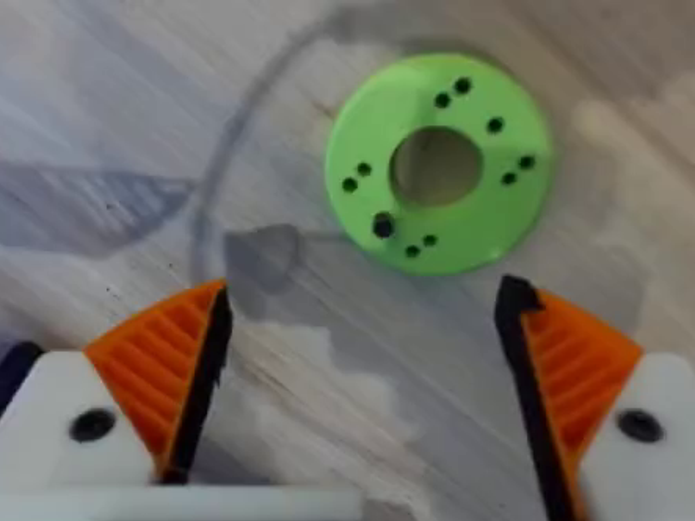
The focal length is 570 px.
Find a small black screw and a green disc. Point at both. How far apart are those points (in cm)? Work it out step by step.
Small black screw: at (639, 424), depth ≈ 14.6 cm
Green disc: at (436, 91), depth ≈ 21.0 cm
Gap across the image ≈ 11.3 cm
Depth gap = 21.0 - 14.6 = 6.4 cm
Distance = sqrt(gap across the image^2 + depth gap^2) = sqrt(11.3^2 + 6.4^2) = 13.0 cm
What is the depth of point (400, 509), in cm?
32.0
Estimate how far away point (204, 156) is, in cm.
24.9
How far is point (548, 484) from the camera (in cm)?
15.1
